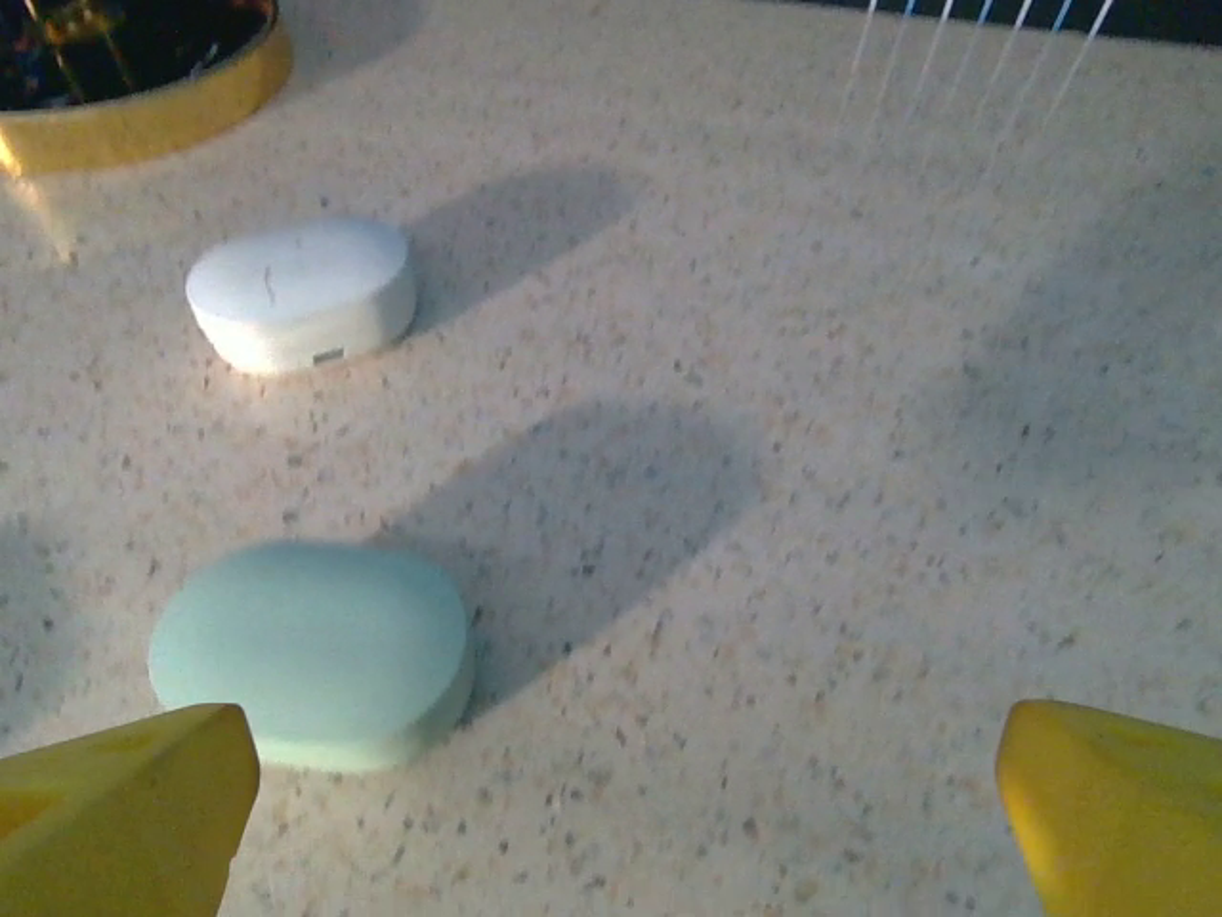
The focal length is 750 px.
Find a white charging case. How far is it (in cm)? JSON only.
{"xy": [319, 291], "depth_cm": 19.7}
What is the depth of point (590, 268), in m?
0.25
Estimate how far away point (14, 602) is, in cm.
16.7
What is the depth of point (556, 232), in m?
0.26
